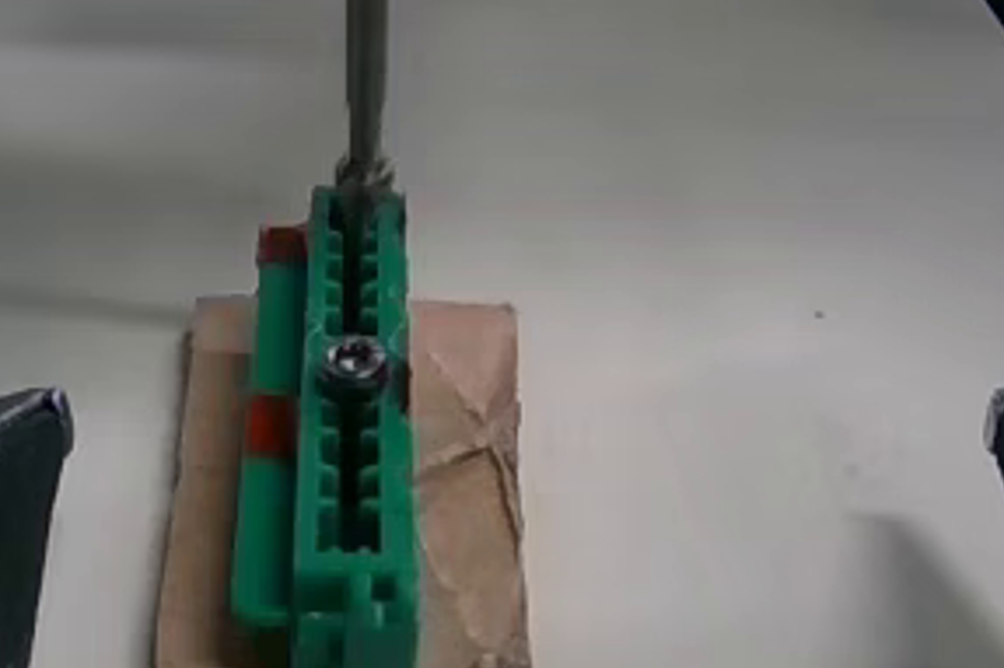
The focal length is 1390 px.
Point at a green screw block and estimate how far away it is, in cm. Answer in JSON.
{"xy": [330, 519], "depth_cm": 9.5}
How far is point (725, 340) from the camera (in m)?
0.135
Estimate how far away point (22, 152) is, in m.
0.157
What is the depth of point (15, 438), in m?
0.090
